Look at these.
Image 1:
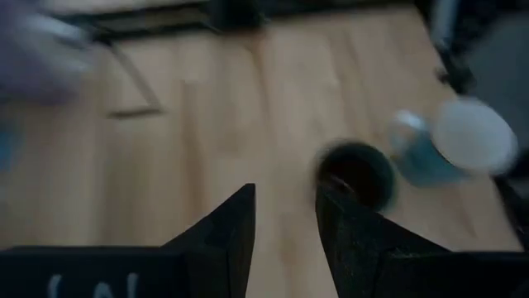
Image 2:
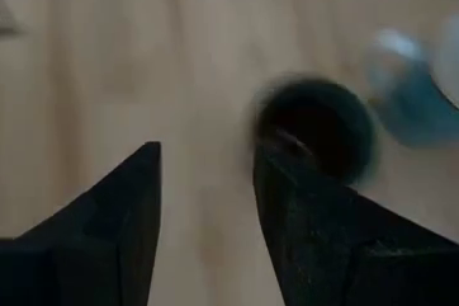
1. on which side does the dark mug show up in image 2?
right
